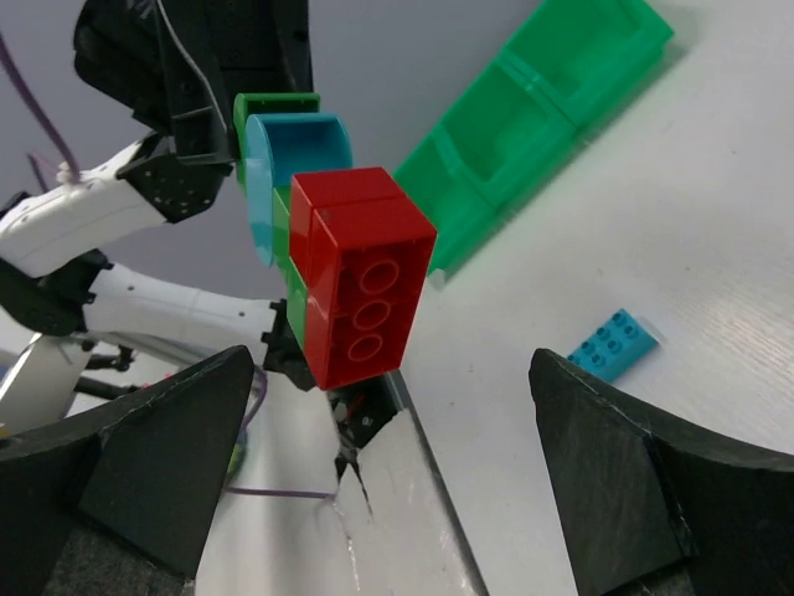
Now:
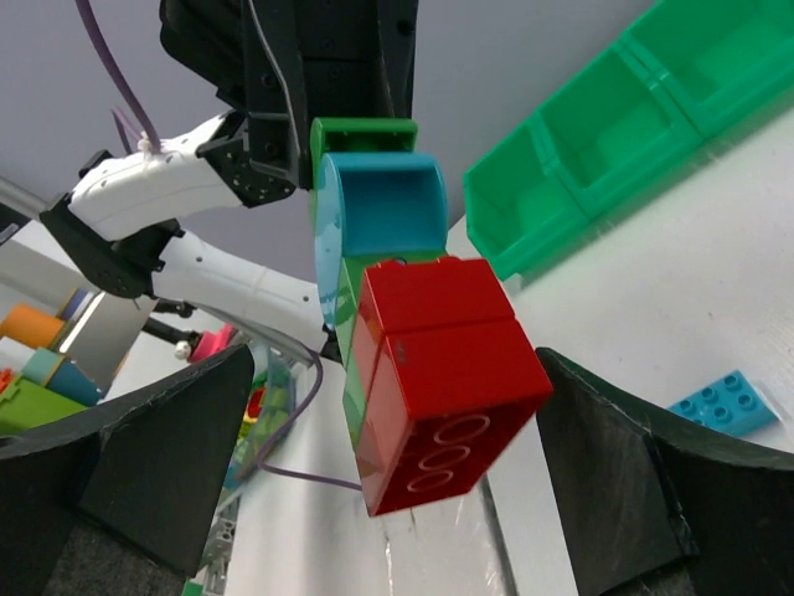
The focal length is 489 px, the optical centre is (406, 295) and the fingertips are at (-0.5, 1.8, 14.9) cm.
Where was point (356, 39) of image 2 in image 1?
[260, 51]
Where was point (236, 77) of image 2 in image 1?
[151, 97]
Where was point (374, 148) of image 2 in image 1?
[288, 111]
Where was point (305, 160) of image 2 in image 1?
[231, 134]
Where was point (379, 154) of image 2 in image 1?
[293, 113]
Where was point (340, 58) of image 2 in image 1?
[248, 68]
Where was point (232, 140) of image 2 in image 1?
[150, 158]
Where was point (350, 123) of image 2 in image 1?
[266, 95]
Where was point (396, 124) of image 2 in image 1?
[302, 95]
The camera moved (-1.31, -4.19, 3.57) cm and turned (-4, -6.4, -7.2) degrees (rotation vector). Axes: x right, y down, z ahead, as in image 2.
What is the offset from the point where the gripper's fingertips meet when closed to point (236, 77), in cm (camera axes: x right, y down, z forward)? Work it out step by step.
Match in image 1: (151, 97)
Lens distortion: small
With the camera's turn undone = (151, 97) rotated by (4, 6.4, 7.2) degrees = (238, 40)
Disparity in y = 40 − 77 = -37 px
Pixels from centre = 40 − 295 = -255 px
Depth = (focal length × move down − pixels from centre × move ahead) ÷ disparity = (489 × (-4.19) − (-255) × 3.57) ÷ (-37) = (-2048.91 − (-910.35)) ÷ (-37) = -1138.56 ÷ (-37) = 30.8 cm
Right of the camera ≈ -10.9 cm
Down from the camera ≈ -13.9 cm
From the fingertips = (right, down, depth) − fingertips = (-10.9, -13.9, 30.8) − (-0.5, 1.8, 14.9) = (-10.4, -15.7, 15.9) cm
Would the fingertips close on that exact spot? no
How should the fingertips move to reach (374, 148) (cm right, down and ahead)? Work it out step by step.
Match in image 1: (288, 111)
Lens distortion: small
With the camera's turn undone = (288, 111) rotated by (4, 6.4, 7.2) degrees = (368, 64)
Disparity in y = 64 − 148 = -84 px
Pixels from centre = 64 − 295 = -231 px
Depth = (focal length × move down − pixels from centre × move ahead) ÷ disparity = (489 × (-4.19) − (-231) × 3.57) ÷ (-84) = (-2048.91 − (-824.67)) ÷ (-84) = -1224.24 ÷ (-84) = 14.6 cm
Right of the camera = (x − centre x) × depth ÷ focal length = (374 − 406) × 14.6 ÷ 489 = -1.0 cm
Down from the camera = (y − centre y) × depth ÷ focal length = (148 − 295) × 14.6 ÷ 489 = -4.4 cm
From the fingertips = (right, down, depth) − fingertips = (-1.0, -4.4, 14.6) − (-0.5, 1.8, 14.9) = (-0.5, -6.2, -0.3) cm
Would the fingertips close on that exact spot? no
